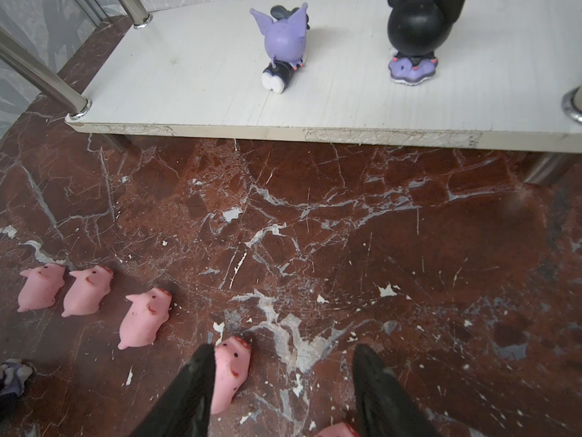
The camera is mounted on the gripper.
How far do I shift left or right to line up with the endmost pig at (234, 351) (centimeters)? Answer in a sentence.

Lining my fingers up with the endmost pig at (234, 351) takes a sideways move of 4 cm left.

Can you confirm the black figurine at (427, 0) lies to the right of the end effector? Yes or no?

Yes.

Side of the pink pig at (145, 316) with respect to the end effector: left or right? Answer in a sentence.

In the photo, the pink pig at (145, 316) is found to the left of the gripper.

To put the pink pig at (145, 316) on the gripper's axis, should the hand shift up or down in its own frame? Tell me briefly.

Move the gripper down.

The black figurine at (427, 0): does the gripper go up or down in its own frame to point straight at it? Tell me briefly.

Shift up.

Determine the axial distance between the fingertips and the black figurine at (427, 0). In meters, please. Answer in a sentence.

Depth-wise, along the approach, the black figurine at (427, 0) lies in front of the fingers by 0.12 m.

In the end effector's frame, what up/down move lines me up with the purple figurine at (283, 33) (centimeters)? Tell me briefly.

Move 11 cm up.

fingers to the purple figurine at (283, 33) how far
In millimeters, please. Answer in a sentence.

The distance from the fingertips to the purple figurine at (283, 33) is 214 mm.

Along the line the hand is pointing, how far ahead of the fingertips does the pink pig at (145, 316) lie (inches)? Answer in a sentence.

Only counting the approach direction, the pink pig at (145, 316) is forward of the fingertip plane by 4 in.

